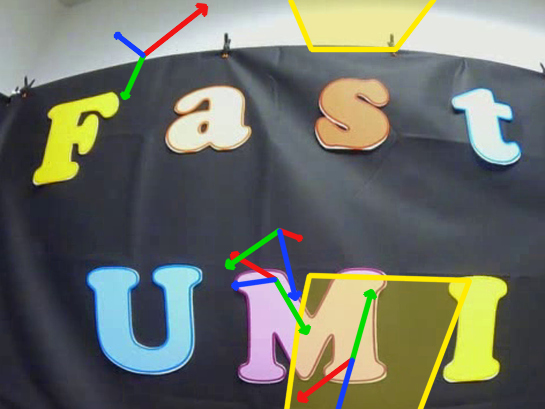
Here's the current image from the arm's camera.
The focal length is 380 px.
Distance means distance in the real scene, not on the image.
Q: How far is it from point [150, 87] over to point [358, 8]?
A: 77.6cm
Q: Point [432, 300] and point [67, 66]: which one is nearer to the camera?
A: point [432, 300]
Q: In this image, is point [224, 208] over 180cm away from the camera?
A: no
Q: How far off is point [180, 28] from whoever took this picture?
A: 123.1cm
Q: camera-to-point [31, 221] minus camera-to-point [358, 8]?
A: -16.4cm
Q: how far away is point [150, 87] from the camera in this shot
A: 112.2cm
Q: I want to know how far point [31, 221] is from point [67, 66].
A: 73.7cm
